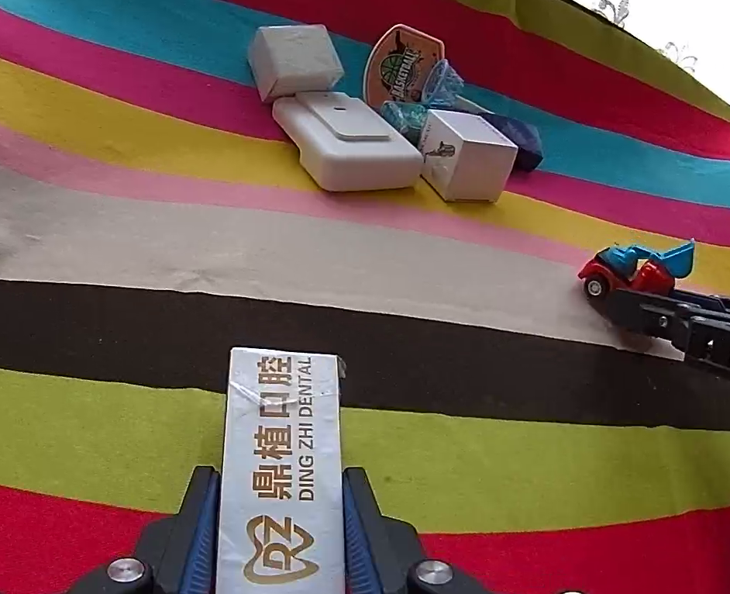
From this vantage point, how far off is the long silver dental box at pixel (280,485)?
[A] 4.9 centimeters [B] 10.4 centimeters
[B]
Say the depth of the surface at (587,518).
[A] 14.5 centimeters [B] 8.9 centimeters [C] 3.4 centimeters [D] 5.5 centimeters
[A]
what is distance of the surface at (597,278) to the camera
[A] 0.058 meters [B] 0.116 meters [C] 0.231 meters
[C]
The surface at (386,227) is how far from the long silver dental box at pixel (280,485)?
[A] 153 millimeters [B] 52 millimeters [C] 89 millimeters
[A]
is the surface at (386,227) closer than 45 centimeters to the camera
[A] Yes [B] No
[A]
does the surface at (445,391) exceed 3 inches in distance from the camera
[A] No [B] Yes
[B]
